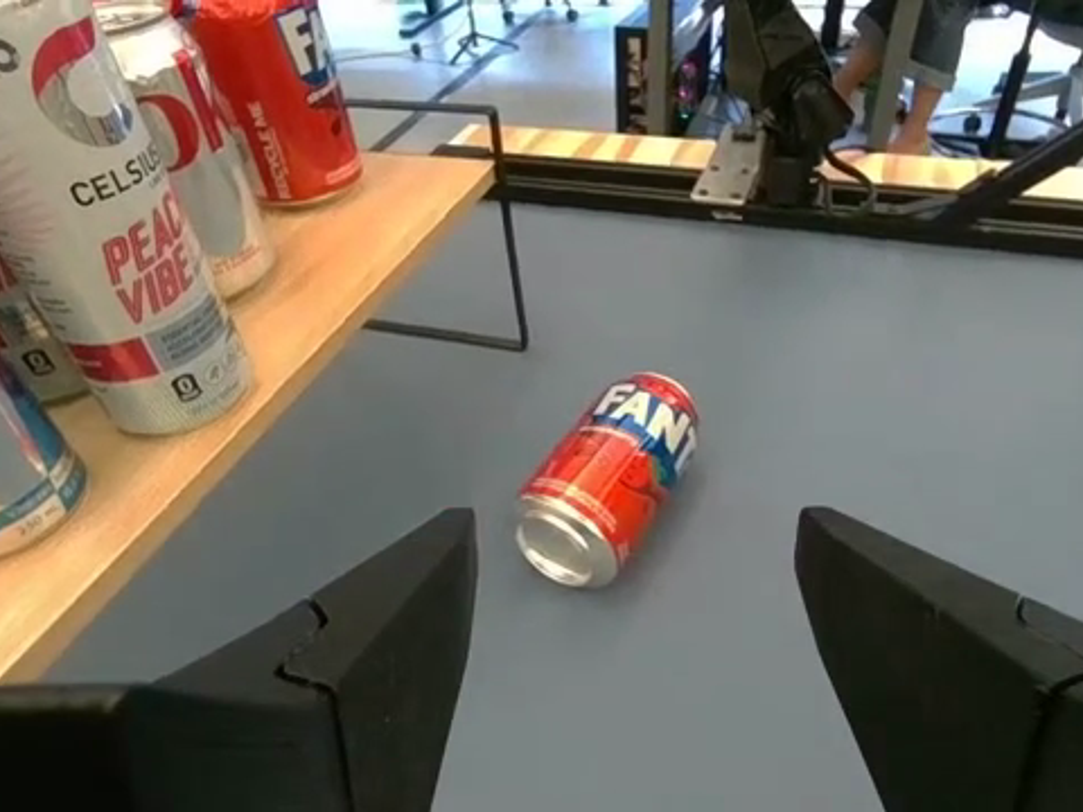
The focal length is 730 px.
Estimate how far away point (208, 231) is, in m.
0.320
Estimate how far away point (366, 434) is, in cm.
48.1
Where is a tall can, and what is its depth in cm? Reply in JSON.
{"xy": [3, 68], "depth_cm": 18.6}
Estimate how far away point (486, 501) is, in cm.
42.9
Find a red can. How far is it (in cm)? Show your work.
Location: (610, 474)
Edges: (540, 572), (681, 384)
Span in the image = √((681 - 540)² + (572 - 384)²) = 235 px
Real span ≈ 12.9 cm
Depth = focal length × real span / span in the image = 730 × 12.9 / 235 = 40.1 cm
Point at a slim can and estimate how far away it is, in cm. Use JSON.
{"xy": [159, 53], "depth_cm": 28.1}
